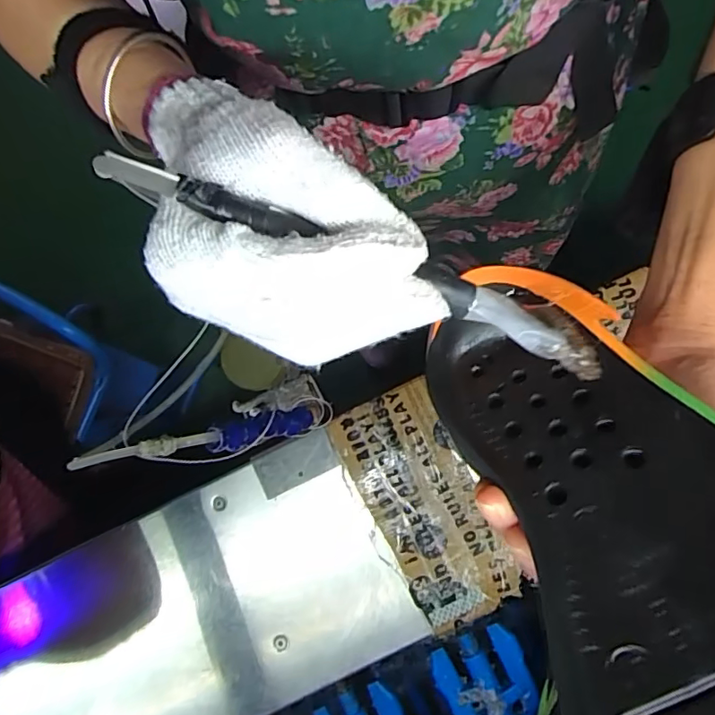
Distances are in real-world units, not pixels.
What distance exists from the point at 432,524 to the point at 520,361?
0.338m

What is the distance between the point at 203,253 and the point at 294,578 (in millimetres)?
462

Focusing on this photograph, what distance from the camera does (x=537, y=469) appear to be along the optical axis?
21.0 cm

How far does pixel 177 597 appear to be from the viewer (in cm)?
101.9

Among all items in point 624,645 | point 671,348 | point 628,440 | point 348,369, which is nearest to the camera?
point 624,645

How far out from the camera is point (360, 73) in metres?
0.247

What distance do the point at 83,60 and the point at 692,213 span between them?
0.310 m

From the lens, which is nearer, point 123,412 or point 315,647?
point 315,647

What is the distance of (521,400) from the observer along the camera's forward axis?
0.238 metres

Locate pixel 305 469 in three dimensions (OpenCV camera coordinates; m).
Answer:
(-0.054, 0.118, 0.558)

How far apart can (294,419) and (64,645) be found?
1.193 ft

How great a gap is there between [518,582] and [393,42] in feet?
1.630

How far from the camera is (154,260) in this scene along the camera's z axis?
0.625 ft

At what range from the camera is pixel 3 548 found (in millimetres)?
703

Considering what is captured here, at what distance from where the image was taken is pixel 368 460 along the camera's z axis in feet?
1.828

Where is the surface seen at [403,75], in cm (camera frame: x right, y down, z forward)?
(2.2, -13.4, 25.1)

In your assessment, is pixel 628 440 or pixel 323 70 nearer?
pixel 628 440

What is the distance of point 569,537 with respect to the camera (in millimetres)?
186

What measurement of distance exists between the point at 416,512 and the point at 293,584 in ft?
0.496

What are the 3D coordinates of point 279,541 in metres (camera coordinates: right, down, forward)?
(-0.083, 0.196, 0.563)

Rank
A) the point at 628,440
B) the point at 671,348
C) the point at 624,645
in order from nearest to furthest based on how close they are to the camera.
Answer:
the point at 624,645 → the point at 628,440 → the point at 671,348

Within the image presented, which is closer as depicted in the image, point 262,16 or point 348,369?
point 262,16

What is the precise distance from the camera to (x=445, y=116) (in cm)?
33.5
